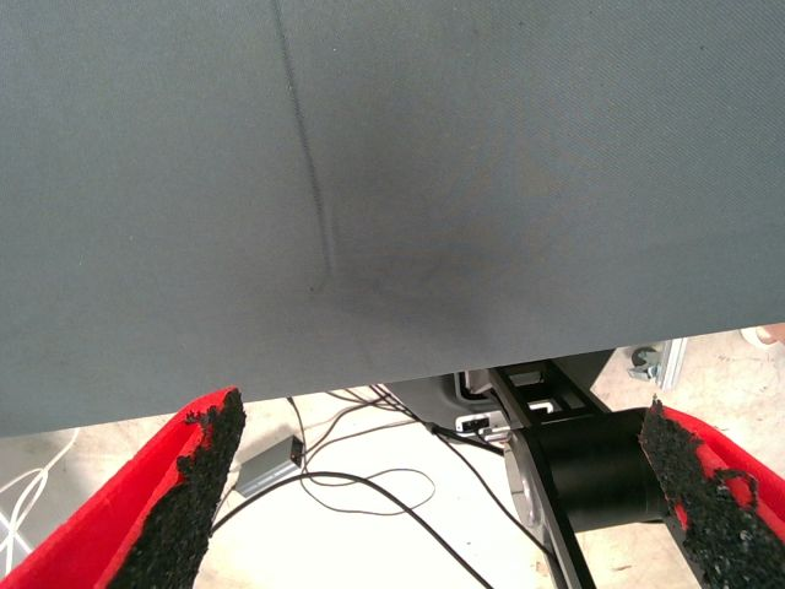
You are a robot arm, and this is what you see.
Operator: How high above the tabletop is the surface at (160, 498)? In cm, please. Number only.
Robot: 16.3
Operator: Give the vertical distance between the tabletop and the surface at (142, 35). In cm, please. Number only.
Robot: 0.0
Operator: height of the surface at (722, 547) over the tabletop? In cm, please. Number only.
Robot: 17.0
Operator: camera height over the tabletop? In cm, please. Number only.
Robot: 21.2
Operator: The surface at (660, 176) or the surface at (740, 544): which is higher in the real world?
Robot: surface at (740, 544)
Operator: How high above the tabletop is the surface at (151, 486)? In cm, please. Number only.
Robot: 16.1
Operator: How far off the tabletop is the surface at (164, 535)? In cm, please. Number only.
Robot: 16.5
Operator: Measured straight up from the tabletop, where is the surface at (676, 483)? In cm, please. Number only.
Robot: 15.7
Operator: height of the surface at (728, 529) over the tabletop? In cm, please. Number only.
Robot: 17.0
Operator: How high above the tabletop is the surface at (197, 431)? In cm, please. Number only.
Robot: 15.0
